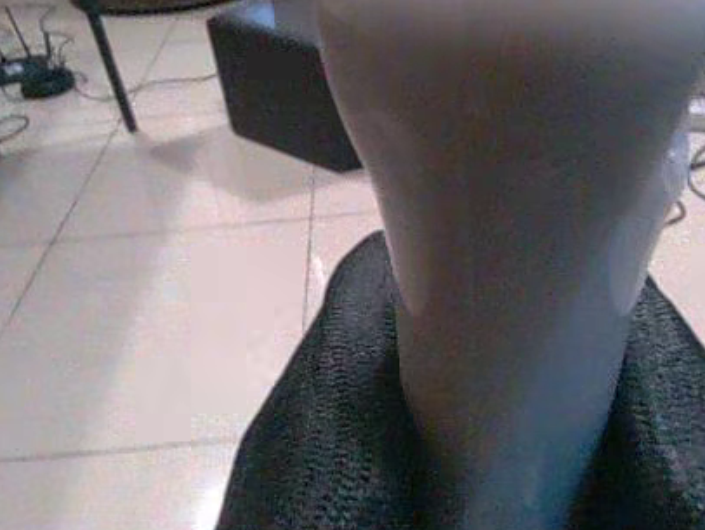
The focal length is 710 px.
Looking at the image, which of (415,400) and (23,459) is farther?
(23,459)

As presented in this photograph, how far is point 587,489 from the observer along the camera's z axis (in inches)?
2.62

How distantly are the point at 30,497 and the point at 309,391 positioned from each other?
0.998 m

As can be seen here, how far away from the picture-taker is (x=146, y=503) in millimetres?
910

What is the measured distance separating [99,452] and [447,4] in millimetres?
1017

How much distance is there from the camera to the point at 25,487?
37.38 inches

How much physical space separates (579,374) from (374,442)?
18 mm

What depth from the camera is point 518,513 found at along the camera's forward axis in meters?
0.063

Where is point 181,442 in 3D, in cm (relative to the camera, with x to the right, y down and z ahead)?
(-22.2, 23.3, 97.0)

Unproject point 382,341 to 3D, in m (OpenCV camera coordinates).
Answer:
(0.003, 0.007, 0.067)

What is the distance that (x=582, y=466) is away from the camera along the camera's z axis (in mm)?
63

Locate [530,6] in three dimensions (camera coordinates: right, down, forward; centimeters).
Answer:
(1.3, -1.9, 5.1)

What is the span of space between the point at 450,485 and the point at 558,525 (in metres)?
0.014

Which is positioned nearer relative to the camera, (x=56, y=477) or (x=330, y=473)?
(x=330, y=473)

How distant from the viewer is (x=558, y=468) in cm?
6.1

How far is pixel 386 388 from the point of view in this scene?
64 millimetres

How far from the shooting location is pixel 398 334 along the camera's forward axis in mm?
63

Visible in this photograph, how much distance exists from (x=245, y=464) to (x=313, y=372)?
1.0 centimetres

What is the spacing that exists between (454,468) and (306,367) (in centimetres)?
1.7

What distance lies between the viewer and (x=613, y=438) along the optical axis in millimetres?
64
